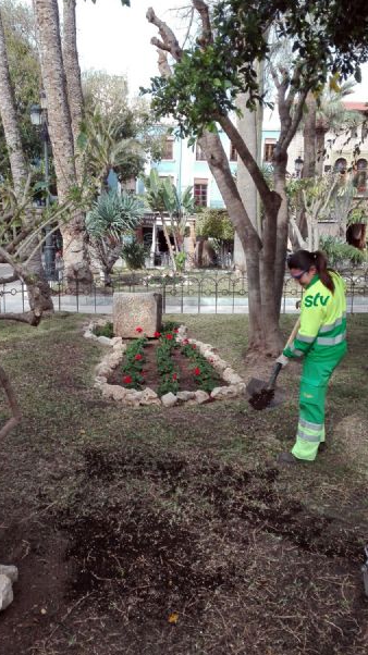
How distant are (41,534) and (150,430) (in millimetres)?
1809

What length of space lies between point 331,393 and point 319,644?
385cm

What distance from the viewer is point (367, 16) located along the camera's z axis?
5432 mm

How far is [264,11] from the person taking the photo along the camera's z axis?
530 cm

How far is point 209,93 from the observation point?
4227mm

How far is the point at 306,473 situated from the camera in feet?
13.7

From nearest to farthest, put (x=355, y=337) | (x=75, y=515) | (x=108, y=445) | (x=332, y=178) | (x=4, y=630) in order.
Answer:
(x=4, y=630) → (x=75, y=515) → (x=108, y=445) → (x=355, y=337) → (x=332, y=178)

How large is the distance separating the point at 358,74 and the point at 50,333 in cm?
596

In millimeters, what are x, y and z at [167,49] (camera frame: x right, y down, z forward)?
(-210, -3455, 6603)

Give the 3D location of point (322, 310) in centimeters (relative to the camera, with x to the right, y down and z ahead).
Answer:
(103, -13, 394)

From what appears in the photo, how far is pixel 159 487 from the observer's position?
12.8ft

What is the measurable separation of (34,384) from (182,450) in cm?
248

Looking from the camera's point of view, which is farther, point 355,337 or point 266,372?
point 355,337

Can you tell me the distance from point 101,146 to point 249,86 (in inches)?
354

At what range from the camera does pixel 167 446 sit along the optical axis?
464cm

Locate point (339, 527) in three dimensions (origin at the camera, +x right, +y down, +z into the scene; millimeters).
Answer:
(1019, 1313, 3477)

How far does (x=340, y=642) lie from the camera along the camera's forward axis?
253cm

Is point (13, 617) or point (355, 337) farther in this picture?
point (355, 337)

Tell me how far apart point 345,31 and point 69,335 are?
5.84 meters

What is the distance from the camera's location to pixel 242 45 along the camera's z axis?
5105 millimetres

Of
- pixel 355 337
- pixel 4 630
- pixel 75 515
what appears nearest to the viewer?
pixel 4 630

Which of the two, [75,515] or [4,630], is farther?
[75,515]

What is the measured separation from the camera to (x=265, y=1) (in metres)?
5.25
